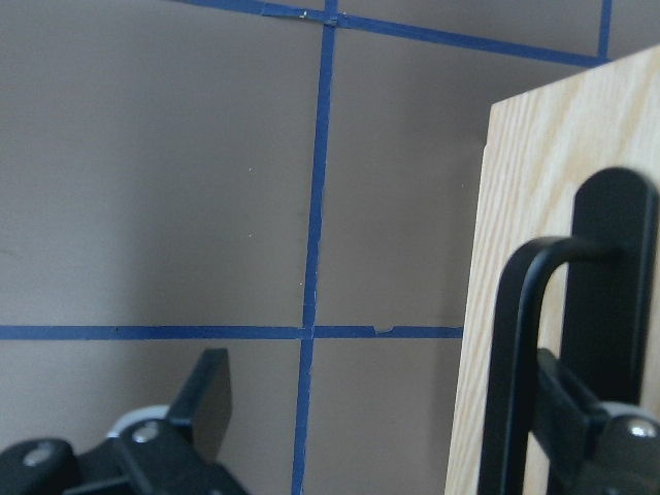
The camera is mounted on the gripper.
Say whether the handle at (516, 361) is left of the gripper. No
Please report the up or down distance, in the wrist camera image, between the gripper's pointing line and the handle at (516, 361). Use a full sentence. Seen from the wrist camera, the handle at (516, 361) sits off the gripper axis vertically, at 0.4in up.
